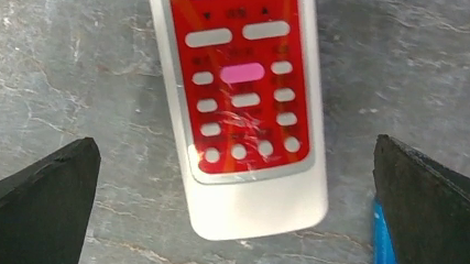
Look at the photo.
Q: You're trying to reach the blue battery. Move left or right?
Options: right | left
A: right
Q: How far is the blue battery from where the picture was taken?
Options: 20.5 cm | 35.6 cm
A: 20.5 cm
